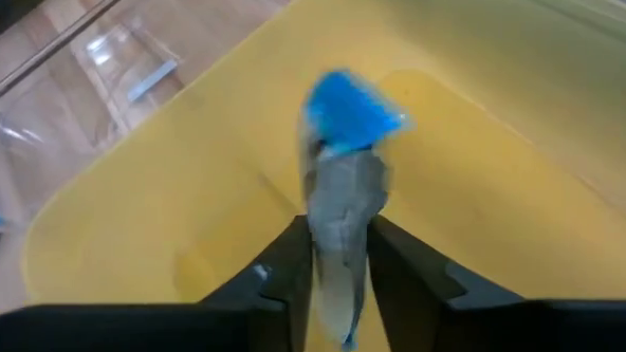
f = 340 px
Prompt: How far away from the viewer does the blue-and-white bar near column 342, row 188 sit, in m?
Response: About 0.092 m.

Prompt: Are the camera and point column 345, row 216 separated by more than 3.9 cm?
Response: yes

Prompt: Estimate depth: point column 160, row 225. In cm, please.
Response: It's 17.0 cm away.

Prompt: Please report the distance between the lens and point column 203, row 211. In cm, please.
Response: 17.7 cm or so.

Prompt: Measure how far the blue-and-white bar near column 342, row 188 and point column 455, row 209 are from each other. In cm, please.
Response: It's about 8.0 cm.

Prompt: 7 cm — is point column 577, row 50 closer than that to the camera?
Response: no

